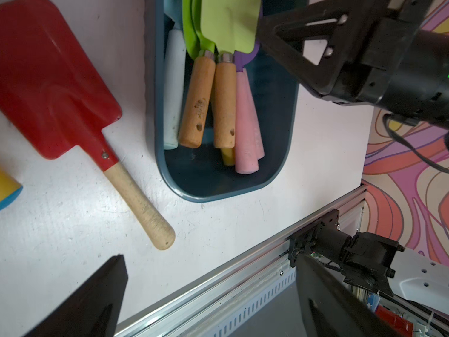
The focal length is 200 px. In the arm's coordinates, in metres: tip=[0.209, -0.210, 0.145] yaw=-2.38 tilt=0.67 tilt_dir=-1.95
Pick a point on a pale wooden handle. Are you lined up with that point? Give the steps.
Pale wooden handle: at (140, 207)
Going straight down, the gripper lands at: (139, 193)
Gap right in the image ≈ -0.001 m
Gap up in the image ≈ -0.011 m
Image right, in the arm's axes = (cos(yaw), sin(yaw)) = (cos(-2.38), sin(-2.38)) = (-0.724, -0.690)
Image up, in the arm's axes = (-sin(yaw), cos(yaw)) = (0.690, -0.724)
Move = gap right × image right + gap up × image up = -0.001 × (-0.724, -0.690) + (-0.011) × (0.690, -0.724) = (-0.007, 0.009) m
Goal = tip + move = (0.209, -0.210) + (-0.007, 0.009) = (0.202, -0.201) m
Distance to move = √((-0.007)² + 0.009²) = 0.011 m
Lined up (within 0.02 m)? 0.011 < 0.02, so yes
